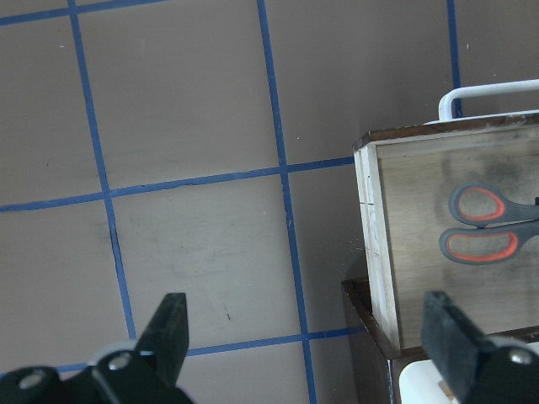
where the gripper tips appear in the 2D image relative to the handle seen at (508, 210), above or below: below
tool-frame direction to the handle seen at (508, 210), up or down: down
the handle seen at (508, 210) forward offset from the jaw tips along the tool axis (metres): 0.260
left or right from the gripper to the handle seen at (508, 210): right
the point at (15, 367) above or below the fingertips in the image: below
